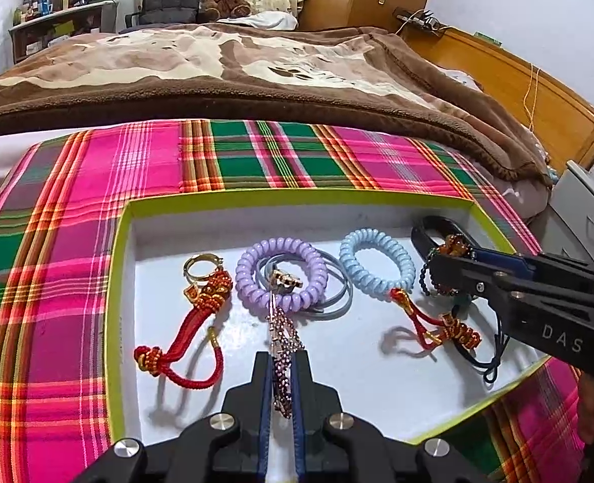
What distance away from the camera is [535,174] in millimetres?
648

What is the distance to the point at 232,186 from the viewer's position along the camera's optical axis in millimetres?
233

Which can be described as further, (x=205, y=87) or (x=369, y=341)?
(x=205, y=87)

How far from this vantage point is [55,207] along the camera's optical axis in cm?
18.1

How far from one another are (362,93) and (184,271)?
70.2cm

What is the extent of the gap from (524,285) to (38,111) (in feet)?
1.915

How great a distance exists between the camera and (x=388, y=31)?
5.227 feet

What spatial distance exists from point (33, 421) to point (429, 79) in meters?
1.398

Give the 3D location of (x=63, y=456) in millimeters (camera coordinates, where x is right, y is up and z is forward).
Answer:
(-100, -89, 80)

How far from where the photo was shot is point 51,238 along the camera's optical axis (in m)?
0.161

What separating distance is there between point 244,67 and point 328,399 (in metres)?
0.892

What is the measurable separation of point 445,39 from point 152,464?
2.052m

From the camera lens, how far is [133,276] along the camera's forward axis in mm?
152

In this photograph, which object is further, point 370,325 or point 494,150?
point 494,150

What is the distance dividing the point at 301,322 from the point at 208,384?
6.1cm

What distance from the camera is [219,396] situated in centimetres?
12.1

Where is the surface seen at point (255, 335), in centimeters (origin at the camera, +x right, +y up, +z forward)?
(-2.0, -4.6, 14.7)

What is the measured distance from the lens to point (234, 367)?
133mm

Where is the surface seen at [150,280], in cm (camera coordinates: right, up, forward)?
(-8.1, -2.0, 15.7)

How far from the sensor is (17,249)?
14.6 centimetres

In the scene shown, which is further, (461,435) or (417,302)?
(417,302)

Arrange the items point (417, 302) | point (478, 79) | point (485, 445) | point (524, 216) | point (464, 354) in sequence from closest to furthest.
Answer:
point (485, 445)
point (464, 354)
point (417, 302)
point (524, 216)
point (478, 79)

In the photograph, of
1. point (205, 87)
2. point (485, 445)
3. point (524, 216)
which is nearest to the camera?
point (485, 445)
